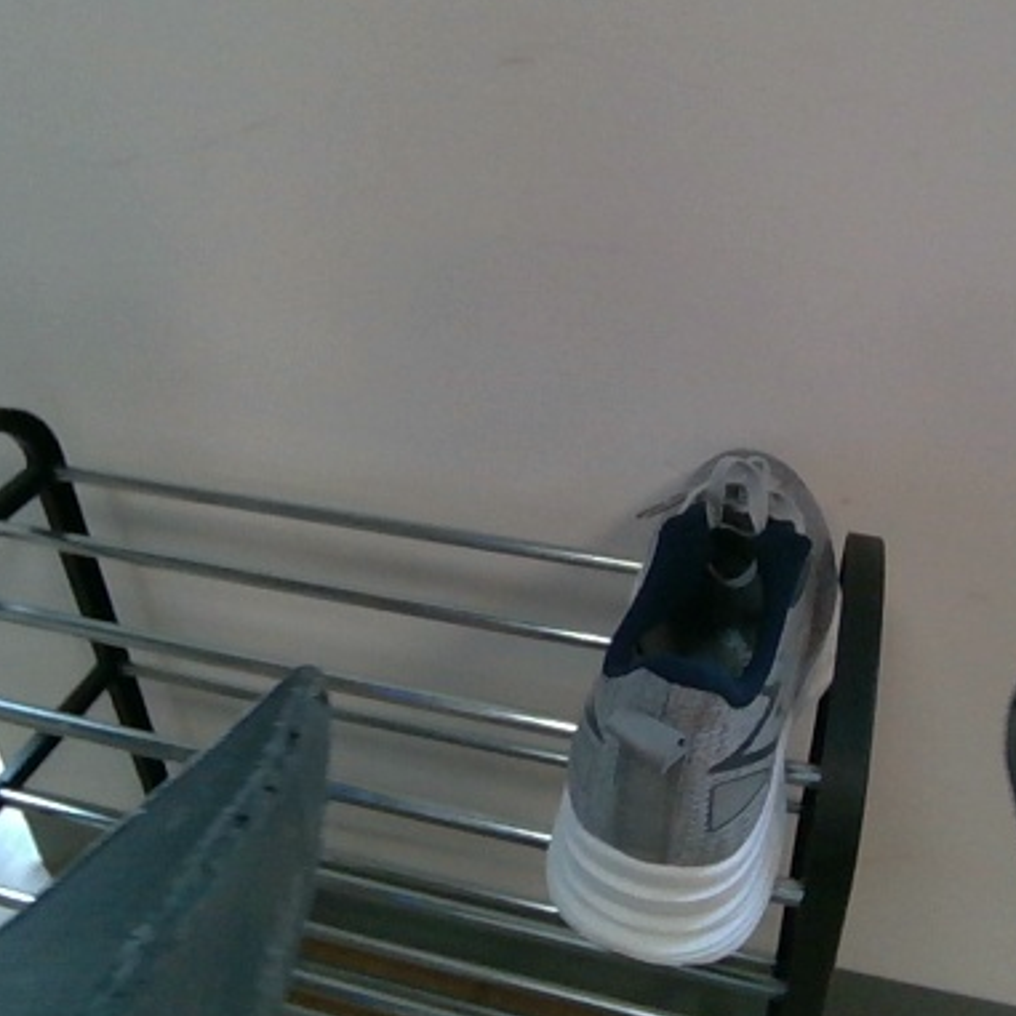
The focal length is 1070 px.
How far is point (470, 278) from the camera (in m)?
0.53
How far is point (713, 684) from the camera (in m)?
0.34
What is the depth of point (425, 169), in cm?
50.7
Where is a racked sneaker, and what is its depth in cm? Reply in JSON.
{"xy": [702, 721], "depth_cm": 33.7}
